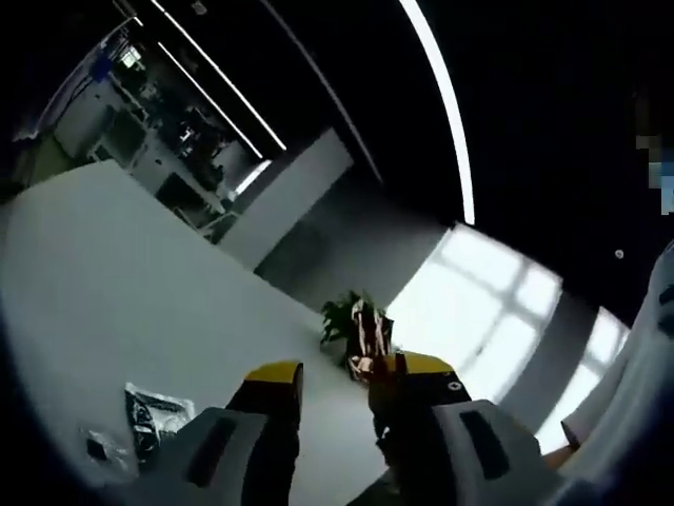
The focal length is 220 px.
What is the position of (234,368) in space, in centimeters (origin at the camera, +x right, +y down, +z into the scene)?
(-24.1, 25.9, 41.0)

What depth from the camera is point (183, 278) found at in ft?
1.756

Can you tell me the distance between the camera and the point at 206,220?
116.54 inches

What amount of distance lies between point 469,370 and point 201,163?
4.834 metres

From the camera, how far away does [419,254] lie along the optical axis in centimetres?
284.5

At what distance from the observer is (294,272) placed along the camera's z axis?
11.549ft

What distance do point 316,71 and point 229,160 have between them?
3.247 m

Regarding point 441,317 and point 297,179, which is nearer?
point 441,317

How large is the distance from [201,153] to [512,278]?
523.8 centimetres

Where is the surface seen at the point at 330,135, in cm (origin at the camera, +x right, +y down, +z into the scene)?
(-16.7, -169.5, 290.9)

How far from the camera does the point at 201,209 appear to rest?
287.0 centimetres

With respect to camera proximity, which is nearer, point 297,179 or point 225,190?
point 297,179

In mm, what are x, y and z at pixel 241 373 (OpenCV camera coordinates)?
(-226, 272, 414)

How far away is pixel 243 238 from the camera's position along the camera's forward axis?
2855mm

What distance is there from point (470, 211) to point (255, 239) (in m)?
2.800

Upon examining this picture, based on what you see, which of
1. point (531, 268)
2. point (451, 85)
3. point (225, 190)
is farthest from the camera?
point (225, 190)

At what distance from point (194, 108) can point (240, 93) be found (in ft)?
3.417

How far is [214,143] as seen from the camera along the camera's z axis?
11.230 feet

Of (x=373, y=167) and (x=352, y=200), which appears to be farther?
(x=352, y=200)

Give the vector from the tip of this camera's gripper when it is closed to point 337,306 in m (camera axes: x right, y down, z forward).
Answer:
(-0.019, 0.227, 1.020)

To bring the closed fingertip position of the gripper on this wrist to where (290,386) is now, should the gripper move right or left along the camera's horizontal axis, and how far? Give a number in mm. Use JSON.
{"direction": "left", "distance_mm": 18}

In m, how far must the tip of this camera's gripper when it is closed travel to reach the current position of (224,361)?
0.427

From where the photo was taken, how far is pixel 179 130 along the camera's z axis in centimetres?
279.8

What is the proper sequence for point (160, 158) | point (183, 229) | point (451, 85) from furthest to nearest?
point (160, 158), point (451, 85), point (183, 229)

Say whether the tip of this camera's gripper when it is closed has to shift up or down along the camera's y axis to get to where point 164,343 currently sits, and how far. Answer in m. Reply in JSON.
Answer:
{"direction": "down", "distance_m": 0.116}

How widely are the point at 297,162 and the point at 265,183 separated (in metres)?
0.518

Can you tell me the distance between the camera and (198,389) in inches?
10.67
